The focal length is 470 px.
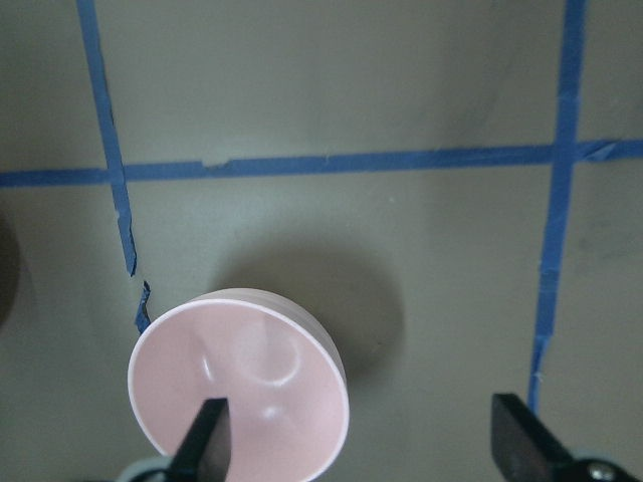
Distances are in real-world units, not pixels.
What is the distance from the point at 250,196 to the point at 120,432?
20.6cm

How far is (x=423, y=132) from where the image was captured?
0.237 meters

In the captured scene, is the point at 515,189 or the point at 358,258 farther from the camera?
the point at 358,258

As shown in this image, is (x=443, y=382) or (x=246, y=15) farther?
(x=443, y=382)

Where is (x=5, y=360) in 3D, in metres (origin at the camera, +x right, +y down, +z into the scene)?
(-0.226, 0.084, 0.330)

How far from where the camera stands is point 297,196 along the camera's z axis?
0.846ft

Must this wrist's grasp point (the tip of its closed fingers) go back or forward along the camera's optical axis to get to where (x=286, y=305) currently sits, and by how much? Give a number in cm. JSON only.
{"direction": "forward", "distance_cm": 8.3}

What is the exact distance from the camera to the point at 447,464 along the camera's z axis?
0.976 feet

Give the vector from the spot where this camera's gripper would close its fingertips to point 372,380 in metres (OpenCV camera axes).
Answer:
(0.018, 0.027, 0.127)

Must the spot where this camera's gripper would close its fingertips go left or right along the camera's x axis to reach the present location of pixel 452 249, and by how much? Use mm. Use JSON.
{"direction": "right", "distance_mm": 58}

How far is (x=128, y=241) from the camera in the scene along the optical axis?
0.933 feet

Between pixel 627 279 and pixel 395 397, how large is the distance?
145mm

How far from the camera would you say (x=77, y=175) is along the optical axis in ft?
0.903

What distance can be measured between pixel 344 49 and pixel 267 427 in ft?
0.730

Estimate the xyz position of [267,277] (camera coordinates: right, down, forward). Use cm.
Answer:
(-3.3, 2.1, 27.7)

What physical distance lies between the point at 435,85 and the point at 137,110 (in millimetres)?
160

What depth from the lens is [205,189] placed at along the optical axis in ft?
0.871

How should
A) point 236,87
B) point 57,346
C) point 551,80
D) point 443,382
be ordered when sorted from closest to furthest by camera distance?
1. point 551,80
2. point 236,87
3. point 443,382
4. point 57,346

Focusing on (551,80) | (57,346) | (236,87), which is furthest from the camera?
(57,346)

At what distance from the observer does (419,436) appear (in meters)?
0.294

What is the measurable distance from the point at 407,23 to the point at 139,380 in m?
0.228

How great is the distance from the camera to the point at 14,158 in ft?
0.914

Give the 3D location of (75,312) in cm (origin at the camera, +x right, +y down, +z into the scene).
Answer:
(-16.3, 4.6, 30.7)

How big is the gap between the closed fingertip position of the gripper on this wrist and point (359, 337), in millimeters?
120

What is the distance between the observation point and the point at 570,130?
226 millimetres

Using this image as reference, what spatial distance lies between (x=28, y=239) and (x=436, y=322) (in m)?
0.258

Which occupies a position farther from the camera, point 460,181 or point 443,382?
point 443,382
